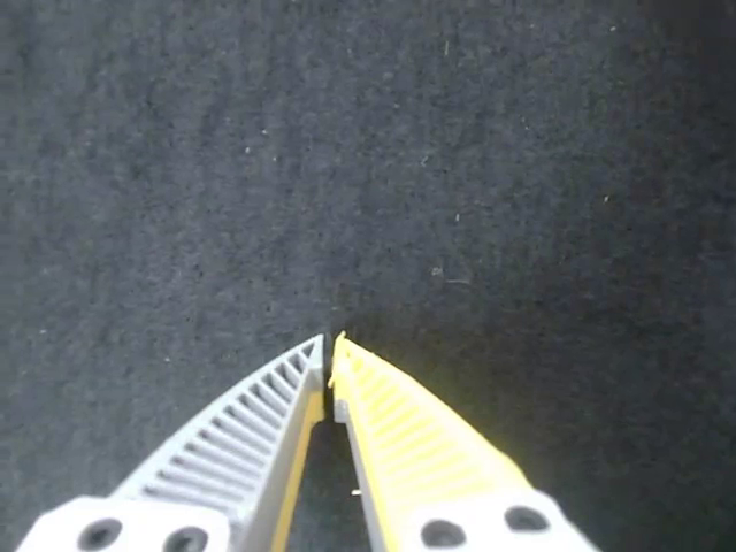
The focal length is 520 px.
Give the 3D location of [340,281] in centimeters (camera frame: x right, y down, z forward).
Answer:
(-0.4, 0.3, 13.4)

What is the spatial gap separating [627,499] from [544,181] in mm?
80

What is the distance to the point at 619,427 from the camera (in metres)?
0.127

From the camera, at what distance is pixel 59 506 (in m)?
0.136

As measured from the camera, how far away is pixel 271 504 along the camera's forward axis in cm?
8.7

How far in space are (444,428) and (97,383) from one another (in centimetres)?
9.4

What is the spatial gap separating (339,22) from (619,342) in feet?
0.356

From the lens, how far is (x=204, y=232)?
0.138m

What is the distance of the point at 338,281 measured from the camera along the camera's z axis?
13.4 centimetres

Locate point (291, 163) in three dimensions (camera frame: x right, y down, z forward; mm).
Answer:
(-17, -28, 137)

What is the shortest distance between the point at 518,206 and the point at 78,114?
0.120 meters

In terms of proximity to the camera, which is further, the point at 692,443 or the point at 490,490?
the point at 692,443

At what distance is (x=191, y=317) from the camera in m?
0.136

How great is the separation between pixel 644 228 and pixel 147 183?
0.419ft

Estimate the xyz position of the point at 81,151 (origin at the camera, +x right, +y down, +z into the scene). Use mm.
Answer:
(-74, -32, 142)

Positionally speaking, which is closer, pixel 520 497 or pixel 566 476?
pixel 520 497

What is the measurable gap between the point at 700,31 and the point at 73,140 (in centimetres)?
16.6

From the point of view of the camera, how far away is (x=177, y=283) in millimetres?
137

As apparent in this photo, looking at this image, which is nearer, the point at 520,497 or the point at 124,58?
the point at 520,497

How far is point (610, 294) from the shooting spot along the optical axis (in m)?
0.129

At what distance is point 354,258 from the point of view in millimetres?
134
